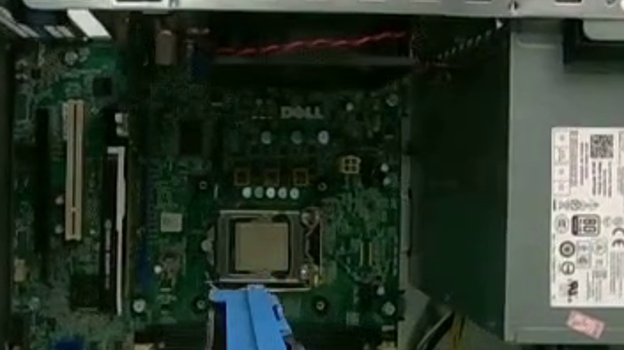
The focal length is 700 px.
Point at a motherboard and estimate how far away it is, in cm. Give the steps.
Pixel: (172, 179)
Endpoints: (15, 239), (402, 248)
Size in pixels = √((402 − 15)² + (248 − 239)²) = 387 px
Actual size ≈ 24.5 cm
Distance from the camera = focal length × actual size ÷ size in pixels = 700 × 24.5 ÷ 387 = 44.3 cm
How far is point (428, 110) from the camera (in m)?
0.416
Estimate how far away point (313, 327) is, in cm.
44.1
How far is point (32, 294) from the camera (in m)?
0.440
